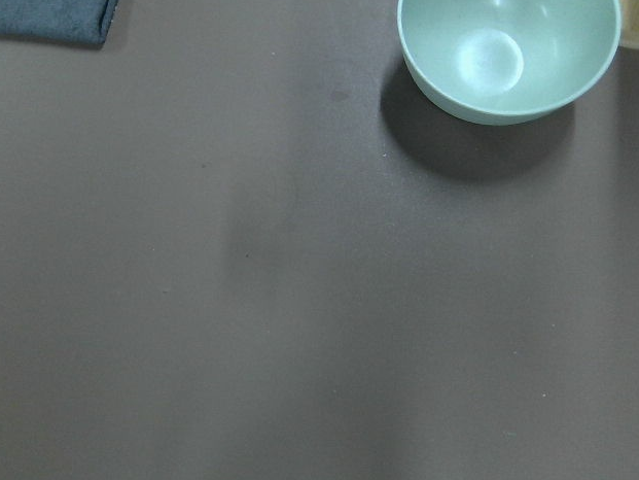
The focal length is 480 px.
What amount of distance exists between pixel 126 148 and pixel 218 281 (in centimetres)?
12.7

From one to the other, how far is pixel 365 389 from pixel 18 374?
0.244m

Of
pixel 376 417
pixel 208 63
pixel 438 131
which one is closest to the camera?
pixel 376 417

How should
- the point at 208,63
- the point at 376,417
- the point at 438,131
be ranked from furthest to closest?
the point at 208,63
the point at 438,131
the point at 376,417

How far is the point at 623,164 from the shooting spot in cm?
32.4

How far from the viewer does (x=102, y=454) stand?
1.046 ft

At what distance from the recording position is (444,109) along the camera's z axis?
315 mm

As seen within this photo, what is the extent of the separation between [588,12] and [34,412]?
0.455 meters

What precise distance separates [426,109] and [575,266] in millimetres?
148

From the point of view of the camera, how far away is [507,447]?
0.972 feet

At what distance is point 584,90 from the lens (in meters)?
0.279

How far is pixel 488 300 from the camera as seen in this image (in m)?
0.315

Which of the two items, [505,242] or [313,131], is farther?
[313,131]

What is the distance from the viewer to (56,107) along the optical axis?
373 millimetres

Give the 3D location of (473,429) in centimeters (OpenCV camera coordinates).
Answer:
(9.8, 11.9, 30.0)

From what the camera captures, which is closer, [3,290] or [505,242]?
[505,242]

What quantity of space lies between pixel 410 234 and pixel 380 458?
147mm

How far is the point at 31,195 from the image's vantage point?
0.360 metres

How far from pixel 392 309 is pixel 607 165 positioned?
0.584 ft

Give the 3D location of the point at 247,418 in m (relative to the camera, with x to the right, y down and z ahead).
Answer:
(-0.048, 0.118, 0.314)

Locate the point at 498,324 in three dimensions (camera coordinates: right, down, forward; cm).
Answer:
(11.7, 5.6, 31.1)

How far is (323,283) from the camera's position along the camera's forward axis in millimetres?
327

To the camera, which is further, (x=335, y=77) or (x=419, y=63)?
(x=335, y=77)
